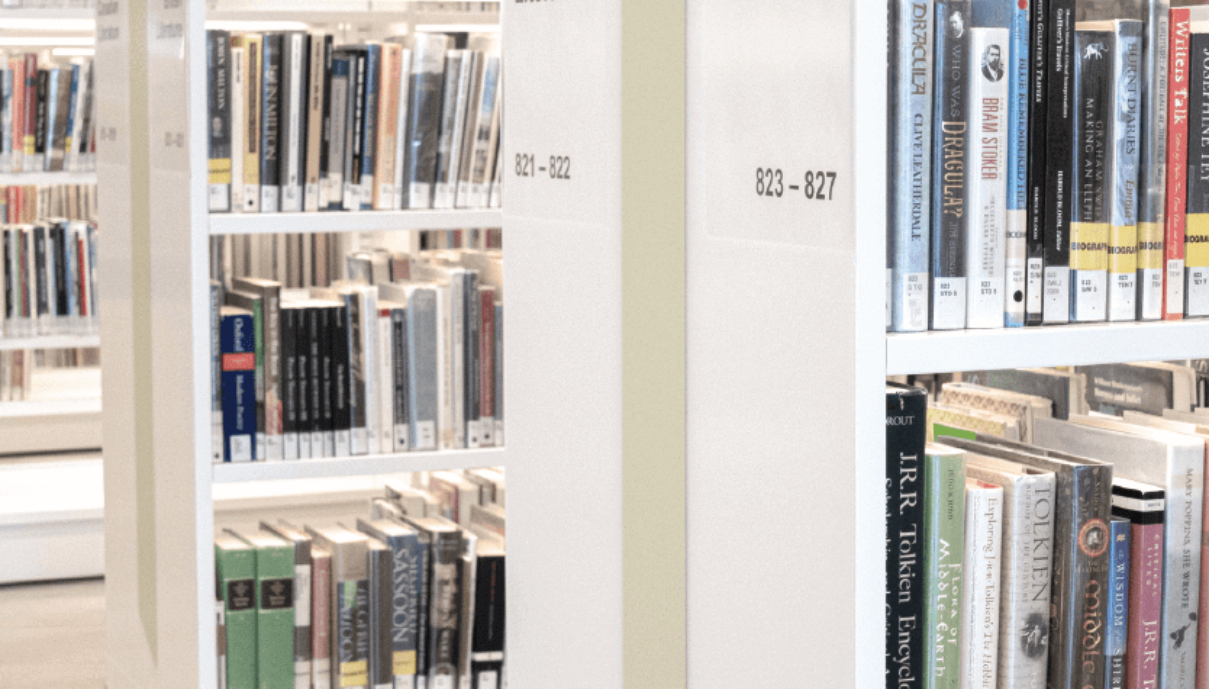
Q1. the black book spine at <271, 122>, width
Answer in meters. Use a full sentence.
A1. The span of the black book spine at <271, 122> from edge to edge is 0.02 m.

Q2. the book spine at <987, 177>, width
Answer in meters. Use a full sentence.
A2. The span of the book spine at <987, 177> from edge to edge is 0.03 m.

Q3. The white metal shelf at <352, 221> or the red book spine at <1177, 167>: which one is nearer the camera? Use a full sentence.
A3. Checking the white metal shelf at <352, 221> against the red book spine at <1177, 167>, the one with less depth is the red book spine.

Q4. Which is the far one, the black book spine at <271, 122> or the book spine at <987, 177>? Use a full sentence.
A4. In this photo, of the black book spine at <271, 122> and the book spine at <987, 177>, the more distant one is the black book spine.

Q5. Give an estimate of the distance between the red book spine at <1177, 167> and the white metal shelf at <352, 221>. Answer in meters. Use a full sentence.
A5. Between the red book spine at <1177, 167> and the white metal shelf at <352, 221>, the distance is 1.26 m.

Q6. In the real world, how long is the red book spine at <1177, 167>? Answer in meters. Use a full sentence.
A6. At its longest, the red book spine at <1177, 167> measures roughly 0.24 m.

